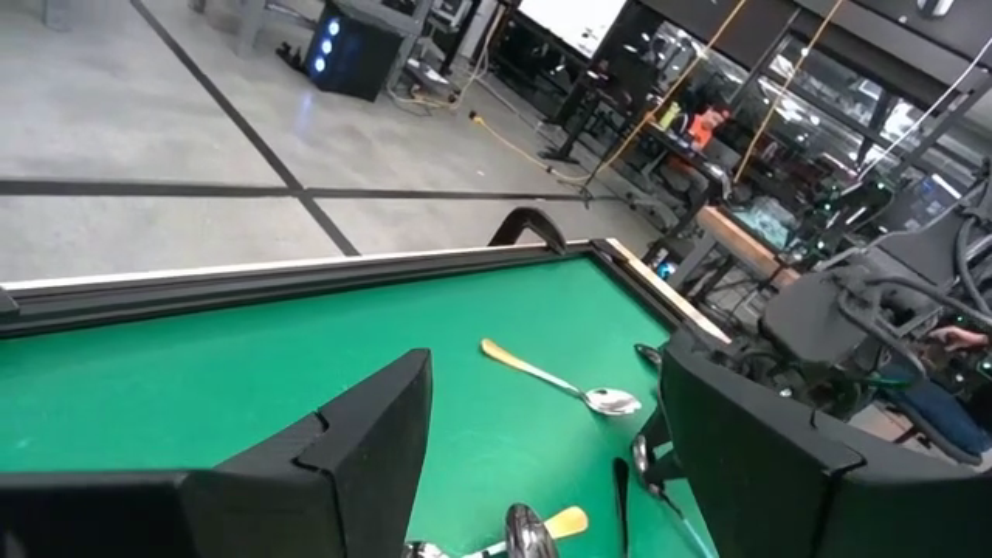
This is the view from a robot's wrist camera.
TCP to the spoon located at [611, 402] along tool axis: 0.33 meters.
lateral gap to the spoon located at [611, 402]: Right 0.10 meters.
